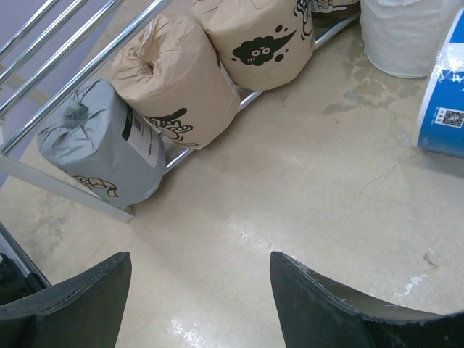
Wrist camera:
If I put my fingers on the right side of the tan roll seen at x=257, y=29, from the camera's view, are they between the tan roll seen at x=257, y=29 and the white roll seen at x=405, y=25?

yes

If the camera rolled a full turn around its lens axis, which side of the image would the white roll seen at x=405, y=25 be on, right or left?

right

